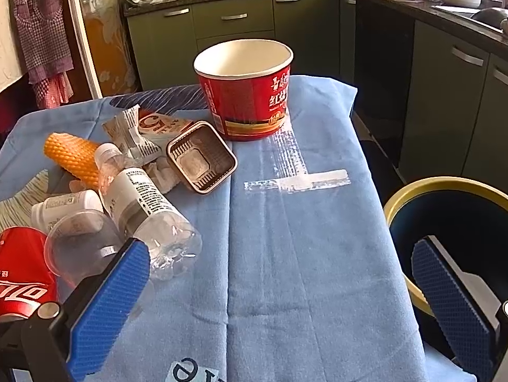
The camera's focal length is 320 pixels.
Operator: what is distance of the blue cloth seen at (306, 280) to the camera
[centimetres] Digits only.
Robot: 26
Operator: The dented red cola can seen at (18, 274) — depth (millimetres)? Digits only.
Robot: 207
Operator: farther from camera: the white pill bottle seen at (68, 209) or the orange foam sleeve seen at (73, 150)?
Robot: orange foam sleeve
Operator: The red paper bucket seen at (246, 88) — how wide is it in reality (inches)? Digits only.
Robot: 4
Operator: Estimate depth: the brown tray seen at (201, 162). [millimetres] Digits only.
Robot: 372
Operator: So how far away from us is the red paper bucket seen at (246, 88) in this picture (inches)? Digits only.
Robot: 15
